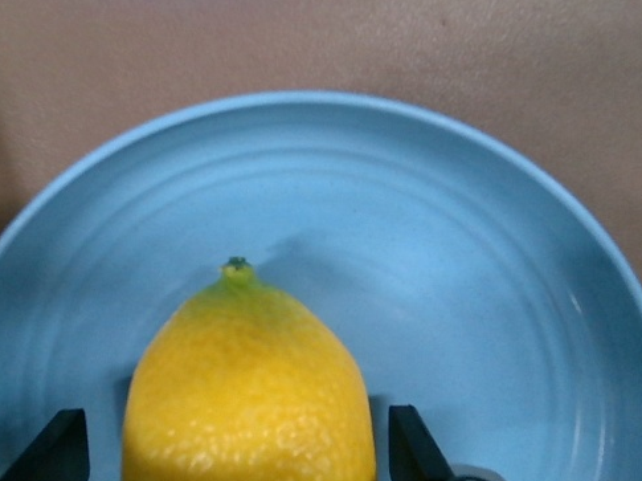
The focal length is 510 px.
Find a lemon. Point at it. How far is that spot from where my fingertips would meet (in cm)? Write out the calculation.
Where the fingertips would meet: pixel (239, 414), depth ~ 16.4 cm
Lemon: pixel (250, 418), depth ~ 10.0 cm
Ahead = object depth - fingertip depth = 10.0 - 16.4 = -6.4 cm
Right of the fingertips ~ 0.6 cm
Down from the fingertips ~ -2.2 cm
Straight-line distance = sqrt(ahead**2 + right**2 + down**2) = sqrt((-6.4)**2 + 0.6**2 + (-2.2)**2) = 6.8 cm
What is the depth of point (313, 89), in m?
0.146
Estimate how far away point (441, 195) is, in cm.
13.4
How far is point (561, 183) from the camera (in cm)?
14.8
